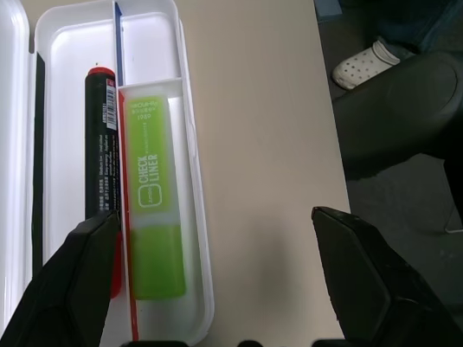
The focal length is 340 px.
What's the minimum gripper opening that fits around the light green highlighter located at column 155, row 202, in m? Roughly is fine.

Around 0.02m, I'd say.

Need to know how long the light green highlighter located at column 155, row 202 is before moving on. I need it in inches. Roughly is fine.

close to 4in

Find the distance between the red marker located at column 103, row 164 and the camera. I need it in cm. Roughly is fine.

Looks like 17cm.

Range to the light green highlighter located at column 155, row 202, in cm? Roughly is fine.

Estimated at 17cm.

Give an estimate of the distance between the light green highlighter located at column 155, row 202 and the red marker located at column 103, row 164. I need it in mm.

Looks like 33mm.

